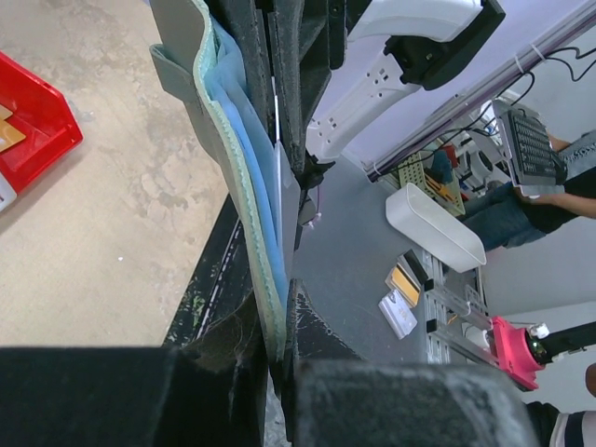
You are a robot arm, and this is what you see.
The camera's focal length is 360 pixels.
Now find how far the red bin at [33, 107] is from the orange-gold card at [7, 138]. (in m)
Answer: 0.049
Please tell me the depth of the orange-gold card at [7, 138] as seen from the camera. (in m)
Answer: 0.448
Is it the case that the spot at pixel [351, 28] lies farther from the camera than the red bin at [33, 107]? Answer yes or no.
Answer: no
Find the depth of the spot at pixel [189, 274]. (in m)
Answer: 0.533
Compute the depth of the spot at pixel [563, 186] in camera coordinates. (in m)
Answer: 0.991
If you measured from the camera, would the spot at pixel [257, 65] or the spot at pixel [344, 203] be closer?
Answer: spot at pixel [257, 65]
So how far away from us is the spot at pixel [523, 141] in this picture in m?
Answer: 0.716
